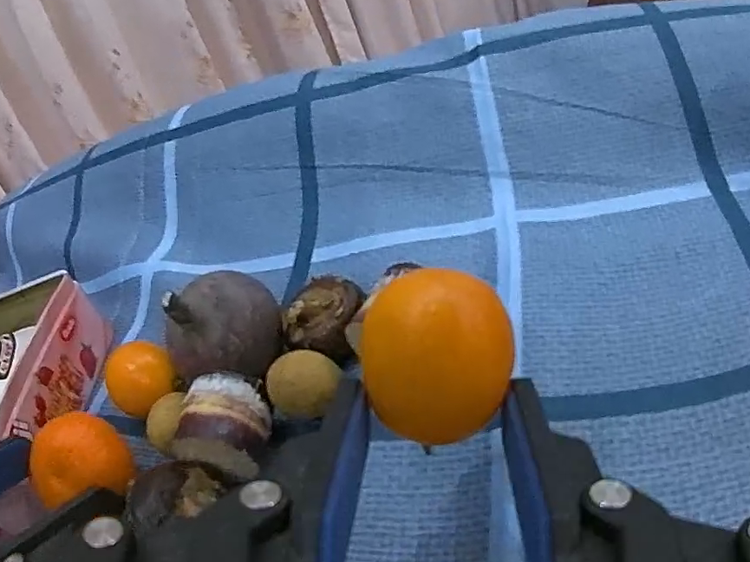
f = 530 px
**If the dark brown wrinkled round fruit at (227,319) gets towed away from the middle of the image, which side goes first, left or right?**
left

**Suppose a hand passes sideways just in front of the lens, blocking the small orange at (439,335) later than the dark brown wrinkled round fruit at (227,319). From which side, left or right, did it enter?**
left

